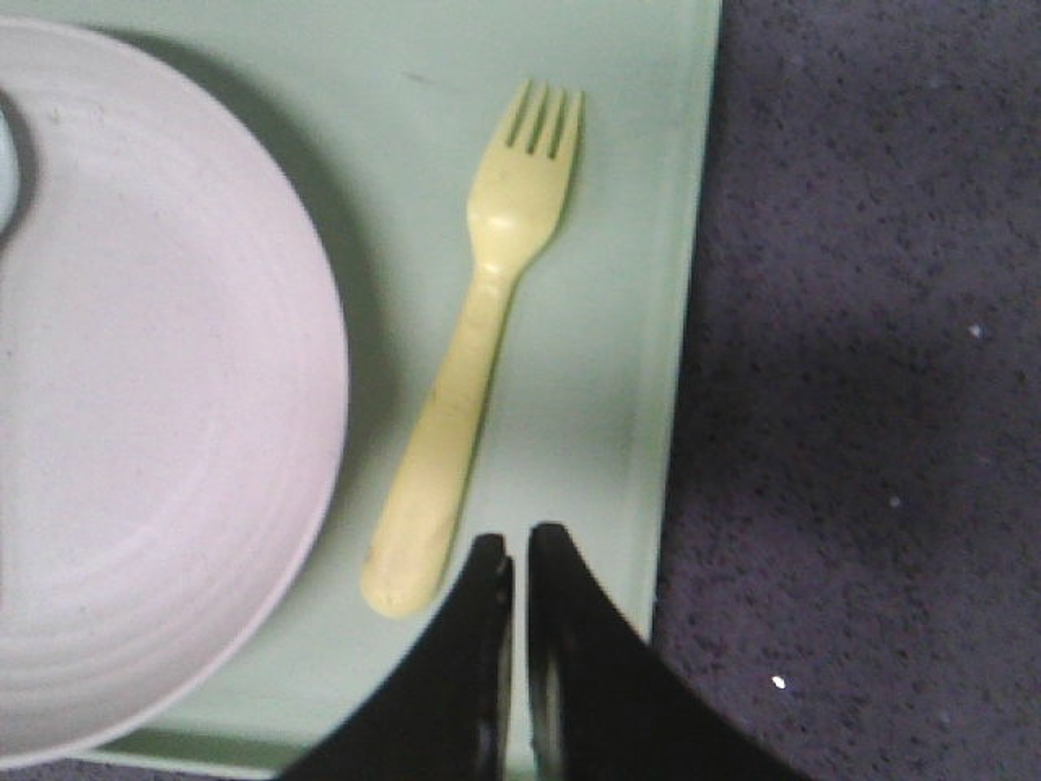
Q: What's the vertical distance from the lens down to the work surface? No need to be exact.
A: It's 23cm up.
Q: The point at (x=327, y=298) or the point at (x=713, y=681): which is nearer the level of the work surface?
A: The point at (x=713, y=681) is lower.
